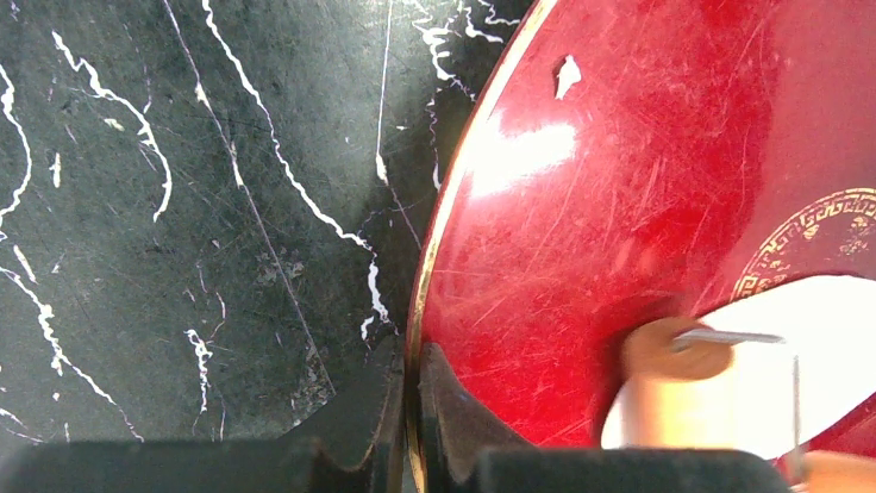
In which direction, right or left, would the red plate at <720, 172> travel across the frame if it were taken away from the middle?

Right.

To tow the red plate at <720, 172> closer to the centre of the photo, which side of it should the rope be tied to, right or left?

Left.

